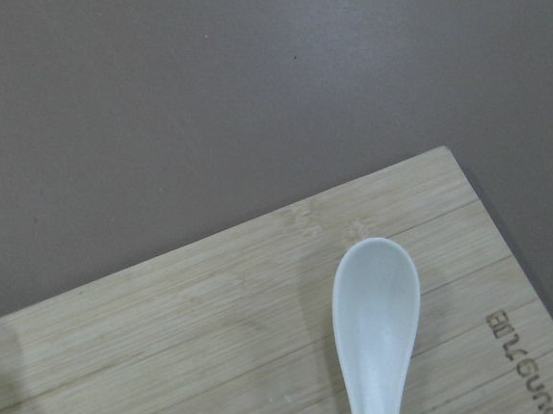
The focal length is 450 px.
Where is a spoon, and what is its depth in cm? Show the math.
Location: (376, 292)
Edge pixels: (336, 347), (412, 347)
Apparent span = 412 − 336 = 76 px
Real span ≈ 3.1 cm
Depth = focal length × real span ÷ apparent span = 450 × 3.1 ÷ 76 = 18.4 cm
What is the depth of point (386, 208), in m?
0.216
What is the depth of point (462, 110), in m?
0.254
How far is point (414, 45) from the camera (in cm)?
26.8
